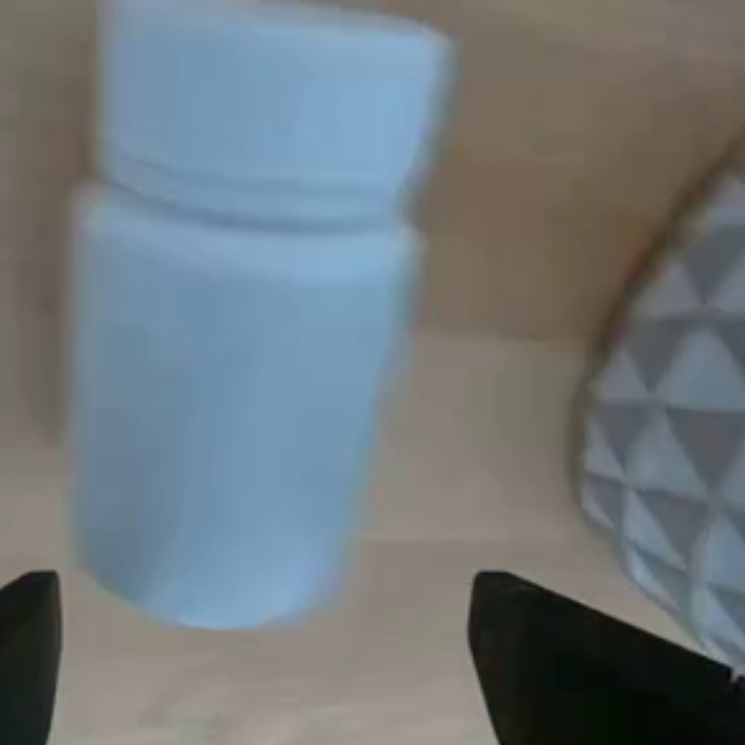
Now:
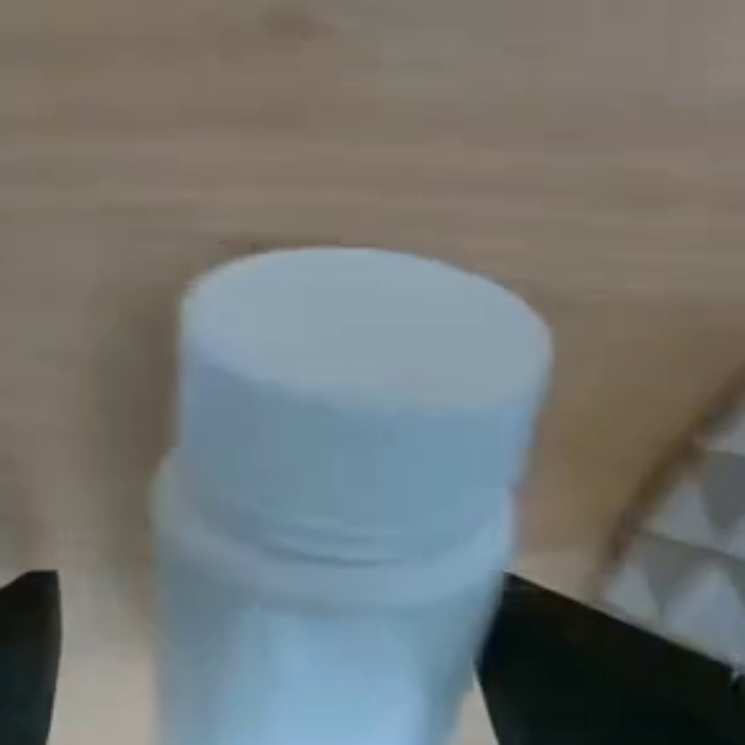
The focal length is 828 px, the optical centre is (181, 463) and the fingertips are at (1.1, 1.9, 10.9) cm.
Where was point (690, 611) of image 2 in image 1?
[680, 378]
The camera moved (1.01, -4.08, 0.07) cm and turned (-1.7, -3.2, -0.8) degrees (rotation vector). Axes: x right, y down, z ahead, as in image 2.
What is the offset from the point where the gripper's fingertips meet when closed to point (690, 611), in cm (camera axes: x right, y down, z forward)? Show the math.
Match in image 1: (680, 378)
Lens distortion: small
Without the rotation = (680, 378) rotated by (1.7, 3.2, 0.8) degrees = (749, 357)
Parallax in y = 357 - 611 = -254 px
Pixels from centre = 357 - 463 = -106 px
Depth = (focal length * move down - pixels from centre * move ahead) / parallax = (828 * (-4.08) - (-106) * 0.07) / (-254) = (-3378.24 - (-7.42)) / (-254) = -3370.82 / (-254) = 13.3 cm
Right of the camera = (x - centre x) * depth / focal length = (690 - 181) * 13.3 / 828 = 8.2 cm
Down from the camera = (y - centre y) * depth / focal length = (611 - 463) * 13.3 / 828 = 2.4 cm
From the fingertips = (right, down, depth) - fingertips = (8.2, 2.4, 13.3) - (1.1, 1.9, 10.9) = (7.1, 0.5, 2.4) cm
Between the fingers? no
